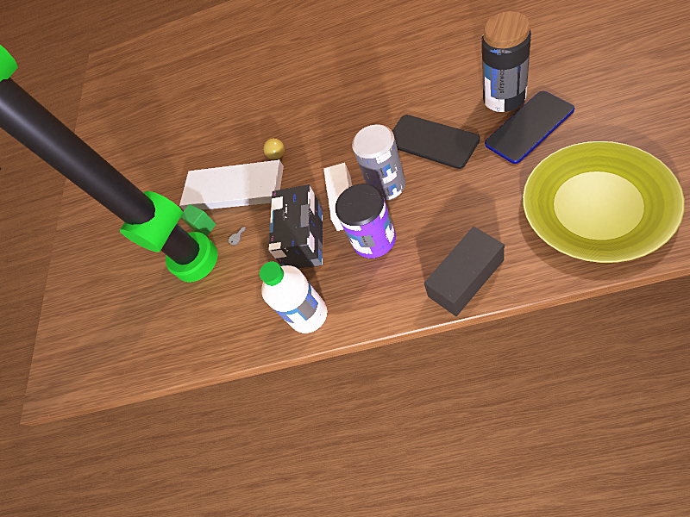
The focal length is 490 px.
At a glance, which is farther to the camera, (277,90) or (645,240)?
(277,90)

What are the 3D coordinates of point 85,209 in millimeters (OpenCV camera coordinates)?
(-545, -102, 1030)

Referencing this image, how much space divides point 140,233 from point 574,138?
702 mm

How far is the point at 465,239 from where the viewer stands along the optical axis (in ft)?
2.332

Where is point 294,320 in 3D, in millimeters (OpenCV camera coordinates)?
(-74, 92, 717)

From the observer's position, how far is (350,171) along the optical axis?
890mm

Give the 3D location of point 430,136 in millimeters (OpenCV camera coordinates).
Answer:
(152, -216, 868)

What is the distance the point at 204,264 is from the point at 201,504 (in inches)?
41.59

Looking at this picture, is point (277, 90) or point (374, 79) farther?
point (277, 90)

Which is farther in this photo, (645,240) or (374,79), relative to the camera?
(374,79)

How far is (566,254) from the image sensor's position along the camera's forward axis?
0.713 m

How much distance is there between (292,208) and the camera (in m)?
0.790

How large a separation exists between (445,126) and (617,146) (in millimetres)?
275

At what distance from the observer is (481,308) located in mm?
708

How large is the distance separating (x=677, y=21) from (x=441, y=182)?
50.4 cm

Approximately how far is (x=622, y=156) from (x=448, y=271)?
12.97 inches

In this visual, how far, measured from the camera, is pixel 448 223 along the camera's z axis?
78.8 cm

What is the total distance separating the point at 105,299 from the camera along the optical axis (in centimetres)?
90.2

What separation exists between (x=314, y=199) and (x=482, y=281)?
0.305 meters

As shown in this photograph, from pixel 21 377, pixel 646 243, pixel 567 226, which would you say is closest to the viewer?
pixel 646 243

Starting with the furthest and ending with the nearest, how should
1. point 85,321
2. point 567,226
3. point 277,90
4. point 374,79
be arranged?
point 277,90, point 374,79, point 85,321, point 567,226

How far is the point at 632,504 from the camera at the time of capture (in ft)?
4.123

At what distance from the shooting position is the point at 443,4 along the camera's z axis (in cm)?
103.2
